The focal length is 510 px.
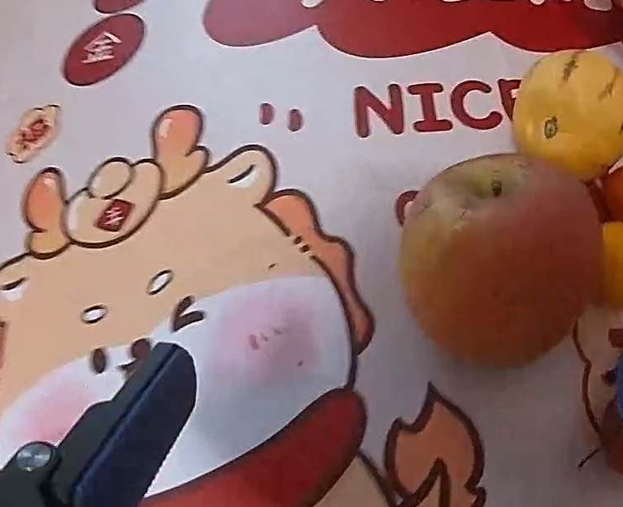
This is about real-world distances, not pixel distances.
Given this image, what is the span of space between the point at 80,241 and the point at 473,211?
0.551 feet

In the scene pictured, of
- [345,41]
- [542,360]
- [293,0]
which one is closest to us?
[542,360]

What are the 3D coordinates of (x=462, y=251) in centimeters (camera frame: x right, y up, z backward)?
(4.1, 0.0, -13.7)

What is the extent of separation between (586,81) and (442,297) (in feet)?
0.330

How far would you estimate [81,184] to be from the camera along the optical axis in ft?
0.750

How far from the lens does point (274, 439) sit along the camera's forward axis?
0.554 feet

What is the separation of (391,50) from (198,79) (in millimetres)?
102

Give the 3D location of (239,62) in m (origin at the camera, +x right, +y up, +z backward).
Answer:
(-0.041, 0.099, -0.255)

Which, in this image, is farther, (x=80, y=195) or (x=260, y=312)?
(x=80, y=195)

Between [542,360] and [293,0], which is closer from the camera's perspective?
[542,360]

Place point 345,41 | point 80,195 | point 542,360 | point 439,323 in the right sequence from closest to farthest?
point 439,323 < point 542,360 < point 80,195 < point 345,41

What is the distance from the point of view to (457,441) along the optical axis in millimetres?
161

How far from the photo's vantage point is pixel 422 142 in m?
0.218

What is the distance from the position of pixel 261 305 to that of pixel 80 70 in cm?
19.0

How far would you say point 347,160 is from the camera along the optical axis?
0.218 m

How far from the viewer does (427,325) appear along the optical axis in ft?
0.501

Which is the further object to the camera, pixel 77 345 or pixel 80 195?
pixel 80 195

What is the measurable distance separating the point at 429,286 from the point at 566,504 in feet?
0.306

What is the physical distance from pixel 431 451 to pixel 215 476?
0.244 feet

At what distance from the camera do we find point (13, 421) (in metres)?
0.179

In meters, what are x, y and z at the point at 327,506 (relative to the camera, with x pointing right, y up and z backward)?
(0.002, -0.085, -0.157)

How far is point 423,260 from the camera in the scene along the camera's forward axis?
0.472 ft

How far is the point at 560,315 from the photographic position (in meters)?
0.138
